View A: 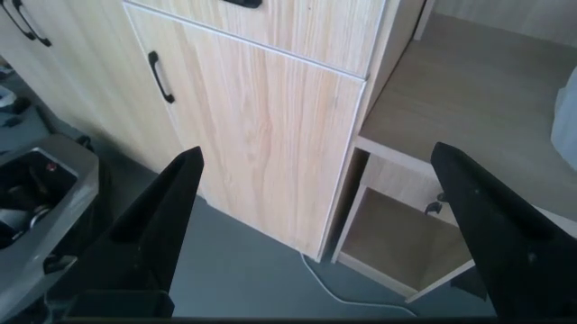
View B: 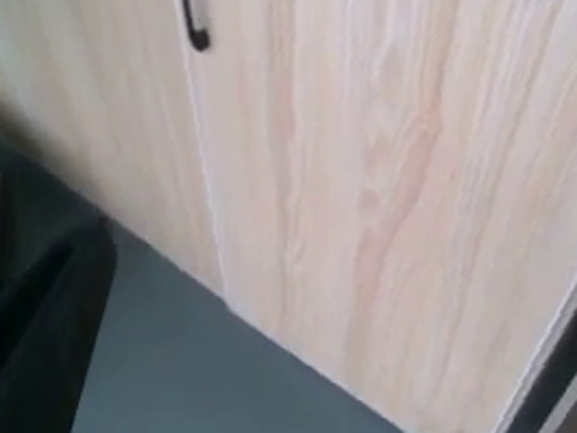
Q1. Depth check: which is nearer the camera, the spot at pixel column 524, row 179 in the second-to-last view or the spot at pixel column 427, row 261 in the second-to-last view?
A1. The spot at pixel column 524, row 179 in the second-to-last view is nearer the lens.

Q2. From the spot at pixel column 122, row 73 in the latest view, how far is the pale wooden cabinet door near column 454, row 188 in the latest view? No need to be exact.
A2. It comes to 0.43 m.

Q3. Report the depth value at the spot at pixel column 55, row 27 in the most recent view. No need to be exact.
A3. 0.90 m or so.

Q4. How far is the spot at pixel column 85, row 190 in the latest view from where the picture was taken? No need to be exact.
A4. The spot at pixel column 85, row 190 in the latest view sits about 1.19 m away.

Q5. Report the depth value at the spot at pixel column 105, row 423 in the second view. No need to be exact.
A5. Around 1.09 m.

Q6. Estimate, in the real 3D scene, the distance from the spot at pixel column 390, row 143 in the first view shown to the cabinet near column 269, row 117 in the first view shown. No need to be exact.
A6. Best guess: 0.22 m.

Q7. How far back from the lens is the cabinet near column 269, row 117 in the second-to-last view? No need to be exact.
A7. 0.55 m from the camera.

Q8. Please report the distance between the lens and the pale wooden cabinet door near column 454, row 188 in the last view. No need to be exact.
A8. 0.61 m from the camera.

